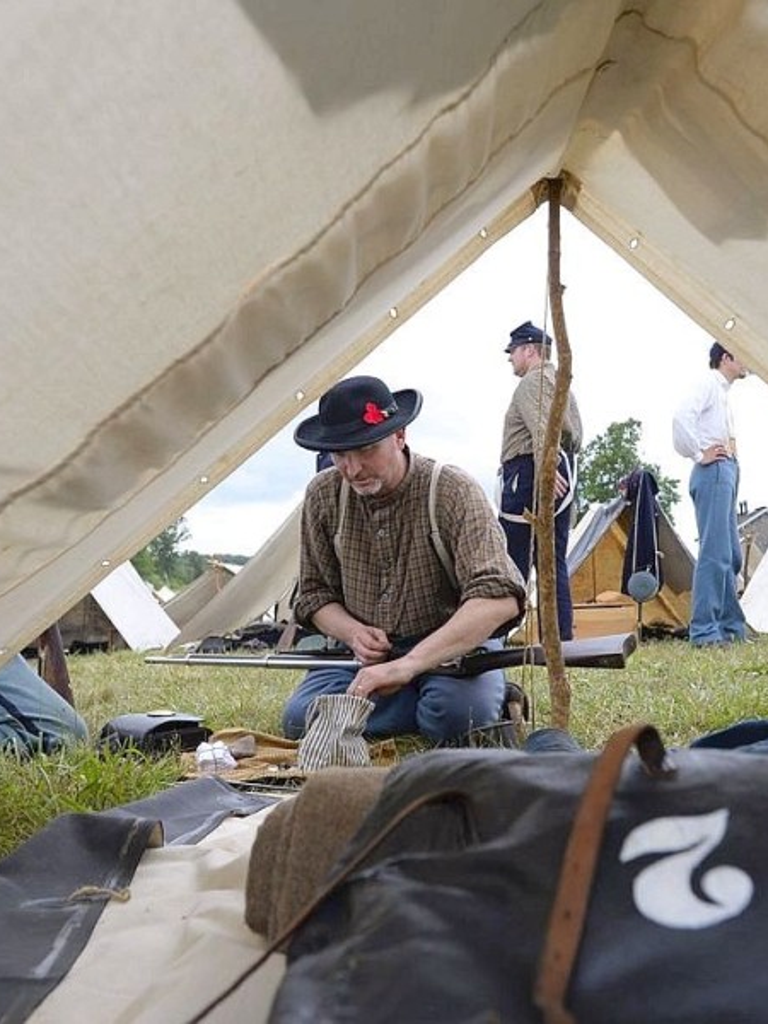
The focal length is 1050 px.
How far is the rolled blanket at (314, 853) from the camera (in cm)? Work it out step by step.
Edge pixels: (380, 766), (267, 942)
Physical size ≈ 18.4 cm
Size in pixels = √((380 - 267)² + (942 - 766)²) = 209 px
Depth = focal length × physical size / size in pixels = 1050 × 18.4 / 209 = 92.4 cm
